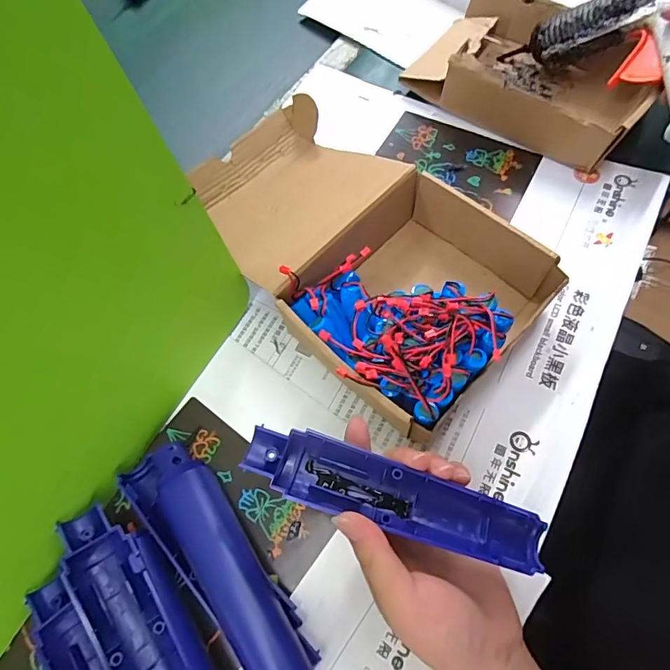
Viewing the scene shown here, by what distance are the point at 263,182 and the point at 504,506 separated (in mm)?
335

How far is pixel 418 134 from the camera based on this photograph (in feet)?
1.48

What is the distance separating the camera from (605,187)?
40.8 cm

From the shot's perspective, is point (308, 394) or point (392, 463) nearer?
point (392, 463)

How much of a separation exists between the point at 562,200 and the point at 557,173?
0.03 meters

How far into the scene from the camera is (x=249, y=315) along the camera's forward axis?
14.81 inches

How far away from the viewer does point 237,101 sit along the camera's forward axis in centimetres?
52.7

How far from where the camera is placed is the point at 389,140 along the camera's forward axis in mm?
448

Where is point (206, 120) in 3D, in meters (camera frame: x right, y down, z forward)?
(-0.152, -0.254, 0.534)

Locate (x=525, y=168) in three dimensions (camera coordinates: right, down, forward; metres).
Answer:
(0.179, -0.157, 0.425)

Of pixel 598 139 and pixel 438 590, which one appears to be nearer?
pixel 438 590

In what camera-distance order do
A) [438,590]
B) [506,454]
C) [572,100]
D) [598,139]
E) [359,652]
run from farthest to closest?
[572,100]
[598,139]
[506,454]
[359,652]
[438,590]

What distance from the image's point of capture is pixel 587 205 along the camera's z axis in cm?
40.8

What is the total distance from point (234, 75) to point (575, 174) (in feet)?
1.29

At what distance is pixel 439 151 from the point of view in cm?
43.9

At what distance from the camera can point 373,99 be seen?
1.554 feet

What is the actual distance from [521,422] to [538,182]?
9.39 inches

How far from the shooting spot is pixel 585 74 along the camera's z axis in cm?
46.1

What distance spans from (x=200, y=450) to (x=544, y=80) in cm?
48.8

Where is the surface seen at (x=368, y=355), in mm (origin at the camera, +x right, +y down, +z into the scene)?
(22, 13, 293)

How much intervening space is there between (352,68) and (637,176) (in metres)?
0.30

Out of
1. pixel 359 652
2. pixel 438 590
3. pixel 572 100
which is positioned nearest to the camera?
pixel 438 590

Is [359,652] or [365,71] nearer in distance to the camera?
[359,652]
